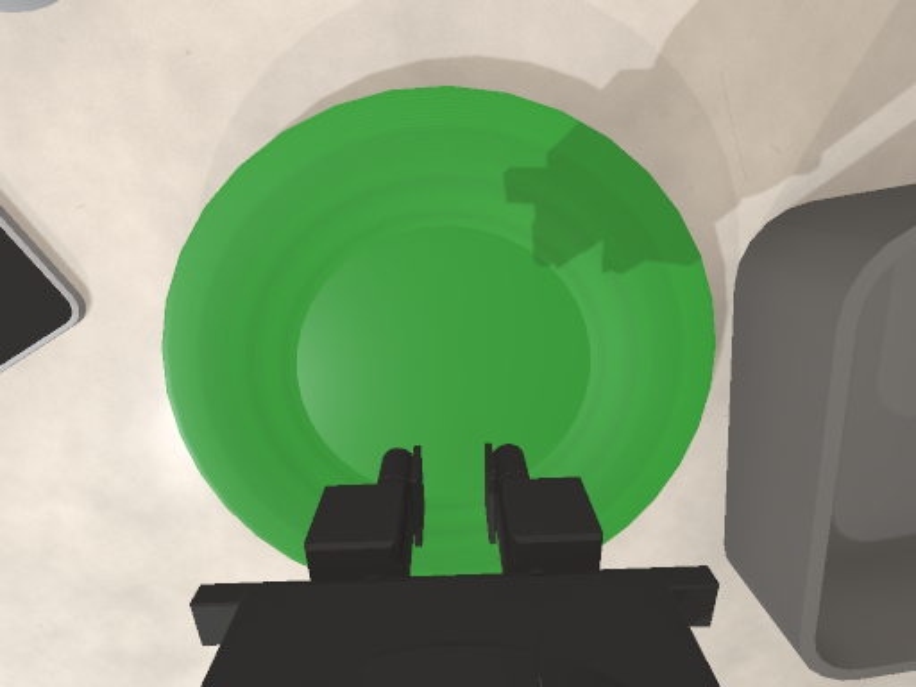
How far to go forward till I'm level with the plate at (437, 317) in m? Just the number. 0.101
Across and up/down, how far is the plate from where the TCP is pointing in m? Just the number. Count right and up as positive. -0.007, 0.019
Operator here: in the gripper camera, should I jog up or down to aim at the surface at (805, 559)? down
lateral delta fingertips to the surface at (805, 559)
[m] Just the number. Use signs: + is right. 0.162
